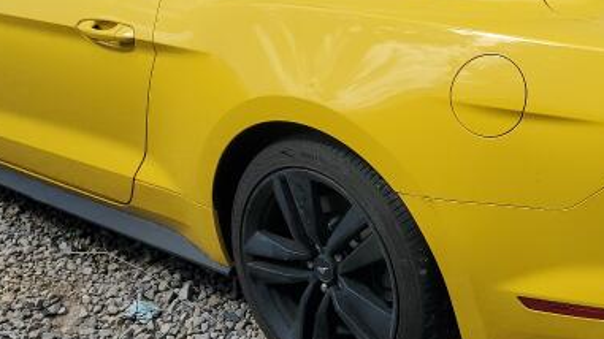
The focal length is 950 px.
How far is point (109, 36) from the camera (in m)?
2.683
